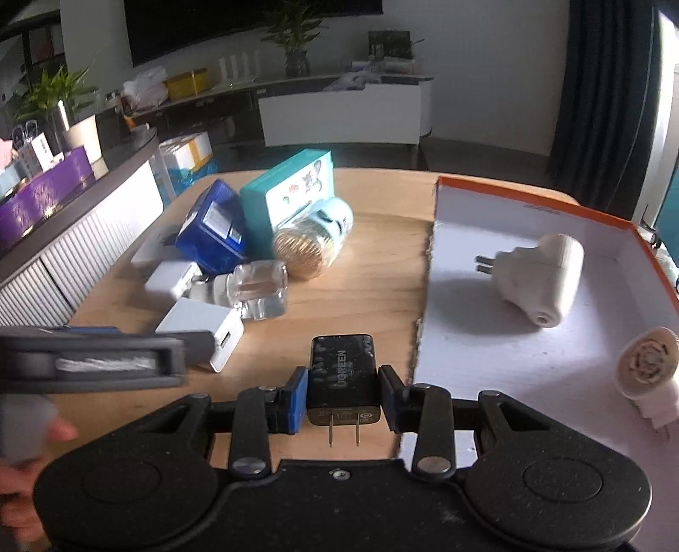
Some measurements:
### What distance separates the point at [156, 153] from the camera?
588 millimeters

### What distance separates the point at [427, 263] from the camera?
254 millimeters

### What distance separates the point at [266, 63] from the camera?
1147 millimeters

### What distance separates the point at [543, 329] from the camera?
193 millimeters

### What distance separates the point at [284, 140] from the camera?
1070 millimeters

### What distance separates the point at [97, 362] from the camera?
80 millimeters

